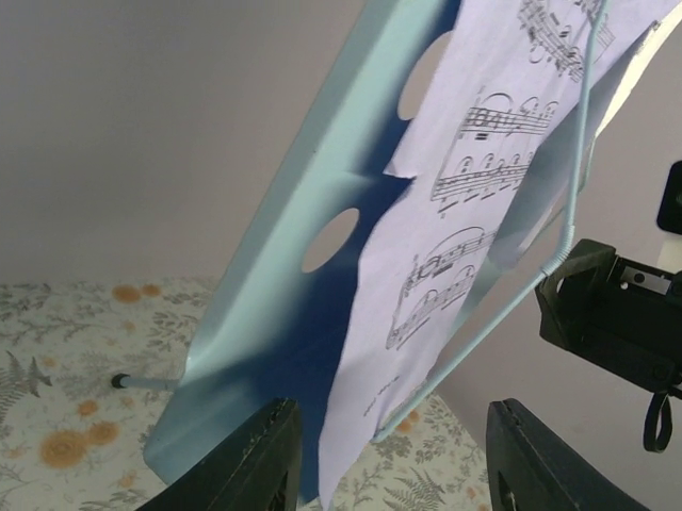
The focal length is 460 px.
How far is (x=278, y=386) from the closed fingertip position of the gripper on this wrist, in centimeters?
4.7

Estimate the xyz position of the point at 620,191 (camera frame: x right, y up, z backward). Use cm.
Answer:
(47.5, 10.9, -73.6)

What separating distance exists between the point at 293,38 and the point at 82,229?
1.297 feet

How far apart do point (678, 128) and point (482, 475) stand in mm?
675

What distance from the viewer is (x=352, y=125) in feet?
0.263

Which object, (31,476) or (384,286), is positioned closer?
(384,286)

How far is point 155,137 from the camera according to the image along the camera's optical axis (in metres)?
0.639

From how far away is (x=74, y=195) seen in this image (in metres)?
0.634

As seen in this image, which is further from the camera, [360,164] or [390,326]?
[390,326]

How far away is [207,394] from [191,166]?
0.640 meters

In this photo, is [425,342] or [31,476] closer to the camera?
[425,342]

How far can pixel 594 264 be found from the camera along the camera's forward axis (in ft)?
0.787

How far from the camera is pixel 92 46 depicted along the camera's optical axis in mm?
526

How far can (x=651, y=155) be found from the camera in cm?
70.2

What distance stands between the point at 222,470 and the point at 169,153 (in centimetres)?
66.4

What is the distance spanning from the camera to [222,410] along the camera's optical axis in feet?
0.392

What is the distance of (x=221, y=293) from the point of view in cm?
9.5

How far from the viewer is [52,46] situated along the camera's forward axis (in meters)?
0.508

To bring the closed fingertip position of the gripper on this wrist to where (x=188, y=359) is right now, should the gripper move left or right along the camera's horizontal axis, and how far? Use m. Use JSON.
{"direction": "left", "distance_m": 0.043}

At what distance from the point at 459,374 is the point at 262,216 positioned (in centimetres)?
94.9

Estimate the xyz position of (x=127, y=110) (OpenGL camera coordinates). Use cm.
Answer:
(-26.2, 18.0, -59.5)

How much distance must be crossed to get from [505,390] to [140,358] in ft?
2.155

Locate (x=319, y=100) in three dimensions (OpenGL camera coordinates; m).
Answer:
(-0.003, 0.025, -0.076)

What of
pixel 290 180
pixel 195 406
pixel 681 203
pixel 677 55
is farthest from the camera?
pixel 677 55

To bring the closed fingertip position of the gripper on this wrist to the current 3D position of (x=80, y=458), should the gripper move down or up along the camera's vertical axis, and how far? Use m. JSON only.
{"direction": "down", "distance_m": 0.193}

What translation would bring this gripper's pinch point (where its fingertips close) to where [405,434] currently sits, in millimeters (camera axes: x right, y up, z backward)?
(103, -282, -709)

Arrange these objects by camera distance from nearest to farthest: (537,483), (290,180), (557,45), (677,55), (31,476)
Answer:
(537,483) → (290,180) → (557,45) → (31,476) → (677,55)
